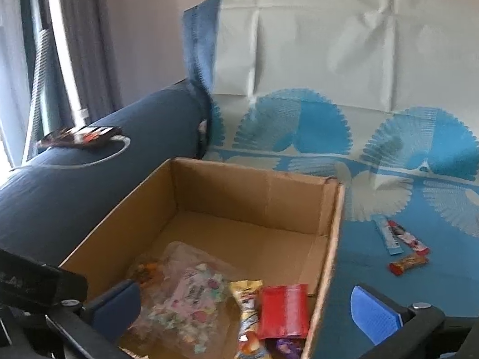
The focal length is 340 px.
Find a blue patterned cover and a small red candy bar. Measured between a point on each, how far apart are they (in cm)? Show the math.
Blue patterned cover: pixel (445, 110), depth ≈ 62.1 cm
Small red candy bar: pixel (284, 311), depth ≈ 37.3 cm
Offset across the image ≈ 50.0 cm
Depth offset = 62.1 − 37.3 = 24.8 cm
Total distance = √(offset across the image² + depth offset²) = √(50.0² + 24.8²) = 55.8 cm
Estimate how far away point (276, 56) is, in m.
0.713
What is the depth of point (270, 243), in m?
0.526
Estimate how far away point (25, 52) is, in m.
0.806
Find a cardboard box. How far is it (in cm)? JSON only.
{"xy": [274, 225], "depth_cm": 55.3}
